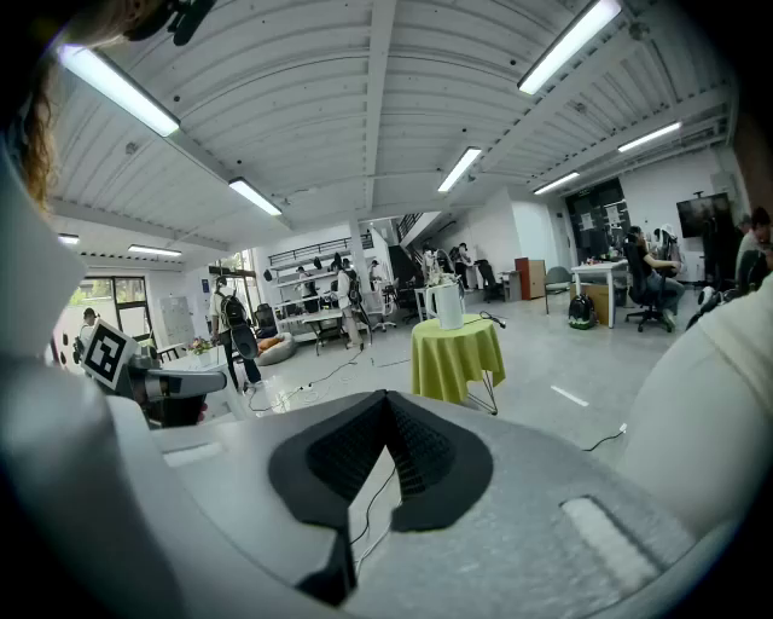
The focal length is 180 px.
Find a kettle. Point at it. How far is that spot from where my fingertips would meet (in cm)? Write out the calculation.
Where the fingertips would meet: pixel (376, 390), depth ≈ 10.7 cm
Kettle: pixel (447, 298), depth ≈ 95.6 cm
Forward = object depth - fingertip depth = 95.6 - 10.7 = 84.9 cm
Right of the fingertips ≈ 32.7 cm
Down from the fingertips ≈ -9.2 cm
Distance = √(forward² + right² + down²) = √(84.9² + 32.7² + (-9.2)²) = 91.4 cm
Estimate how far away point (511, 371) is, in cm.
138.5
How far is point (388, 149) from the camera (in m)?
2.058
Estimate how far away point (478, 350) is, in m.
0.857
